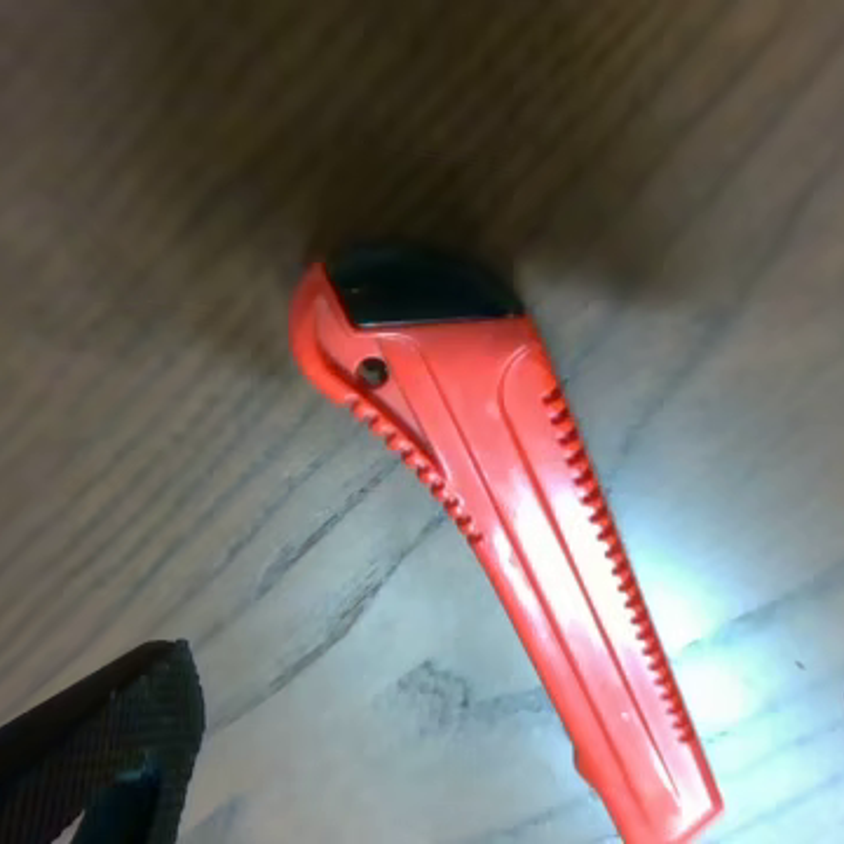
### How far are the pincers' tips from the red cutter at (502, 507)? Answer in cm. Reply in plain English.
4.2 cm away.

